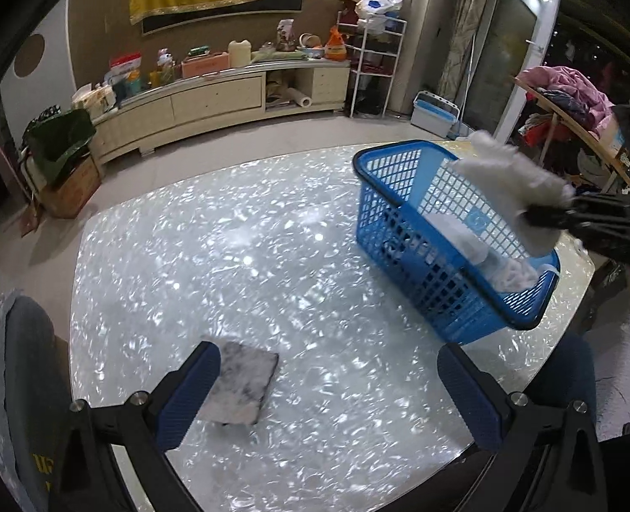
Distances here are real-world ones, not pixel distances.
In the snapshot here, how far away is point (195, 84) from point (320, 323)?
1456mm

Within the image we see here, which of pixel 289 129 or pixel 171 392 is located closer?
pixel 171 392

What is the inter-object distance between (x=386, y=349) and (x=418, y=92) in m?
2.097

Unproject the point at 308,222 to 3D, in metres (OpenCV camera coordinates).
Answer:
(-0.010, -0.051, 0.392)

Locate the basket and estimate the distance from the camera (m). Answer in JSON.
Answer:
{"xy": [411, 255], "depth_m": 0.263}

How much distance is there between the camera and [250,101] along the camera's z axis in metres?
1.338

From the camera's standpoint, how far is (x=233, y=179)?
44.6 cm

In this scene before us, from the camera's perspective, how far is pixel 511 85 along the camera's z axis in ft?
4.076

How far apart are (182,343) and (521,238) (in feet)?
1.170

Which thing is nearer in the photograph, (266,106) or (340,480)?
(340,480)

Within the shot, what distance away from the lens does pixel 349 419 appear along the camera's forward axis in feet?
0.752

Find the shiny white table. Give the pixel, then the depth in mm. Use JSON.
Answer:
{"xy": [239, 259], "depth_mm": 342}

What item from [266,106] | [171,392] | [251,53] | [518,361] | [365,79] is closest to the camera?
[171,392]

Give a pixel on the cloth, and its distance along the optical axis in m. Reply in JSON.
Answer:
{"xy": [512, 184], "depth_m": 0.142}

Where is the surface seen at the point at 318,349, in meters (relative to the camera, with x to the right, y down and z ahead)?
(0.003, 0.105, 0.276)

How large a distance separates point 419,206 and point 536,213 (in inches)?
10.87

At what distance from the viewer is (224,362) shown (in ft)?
0.795

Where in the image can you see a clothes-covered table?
[570, 95]

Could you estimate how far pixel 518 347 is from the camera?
0.279 m

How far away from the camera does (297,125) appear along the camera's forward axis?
1.504m

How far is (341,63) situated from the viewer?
1.341 meters
